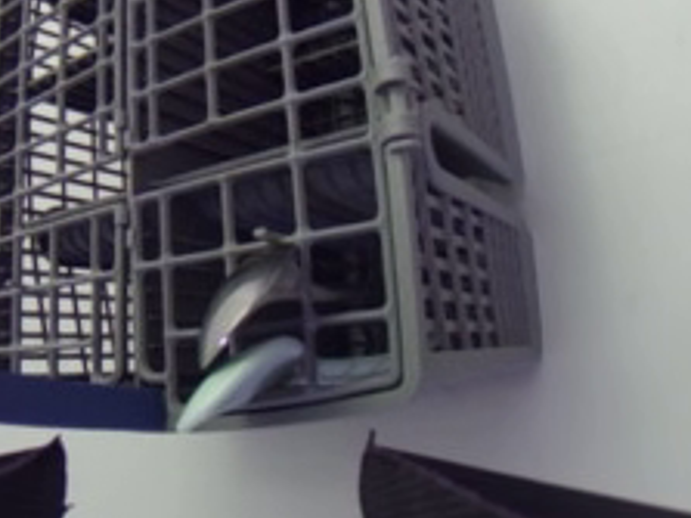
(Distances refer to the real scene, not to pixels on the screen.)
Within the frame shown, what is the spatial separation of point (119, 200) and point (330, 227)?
63mm

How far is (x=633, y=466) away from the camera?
8.50 inches

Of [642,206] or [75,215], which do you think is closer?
[75,215]

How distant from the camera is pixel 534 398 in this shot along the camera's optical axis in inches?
9.30

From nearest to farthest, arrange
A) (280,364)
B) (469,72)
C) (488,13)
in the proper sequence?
(280,364)
(469,72)
(488,13)

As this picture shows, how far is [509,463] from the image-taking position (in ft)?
0.779

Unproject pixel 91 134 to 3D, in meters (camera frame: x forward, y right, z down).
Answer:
(0.189, -0.071, -0.036)

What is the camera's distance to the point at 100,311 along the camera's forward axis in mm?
176

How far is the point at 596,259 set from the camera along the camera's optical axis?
23.1 cm

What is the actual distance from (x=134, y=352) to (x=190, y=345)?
0.67 inches

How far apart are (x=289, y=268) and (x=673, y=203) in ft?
0.479

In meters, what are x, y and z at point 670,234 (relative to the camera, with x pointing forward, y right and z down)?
(0.219, 0.110, -0.009)

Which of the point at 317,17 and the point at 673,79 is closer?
the point at 317,17

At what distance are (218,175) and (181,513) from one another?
0.671 feet

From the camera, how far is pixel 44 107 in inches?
8.42

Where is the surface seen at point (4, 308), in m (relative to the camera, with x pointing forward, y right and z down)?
(0.201, -0.106, 0.015)

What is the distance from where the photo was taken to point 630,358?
0.221m

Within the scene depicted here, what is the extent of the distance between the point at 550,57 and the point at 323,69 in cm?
12.3

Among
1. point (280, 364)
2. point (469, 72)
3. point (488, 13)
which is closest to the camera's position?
point (280, 364)

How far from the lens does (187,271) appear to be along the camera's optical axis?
163 millimetres

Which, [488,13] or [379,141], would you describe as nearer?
[379,141]

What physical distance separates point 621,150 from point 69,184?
0.180 metres

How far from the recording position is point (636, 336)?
221mm
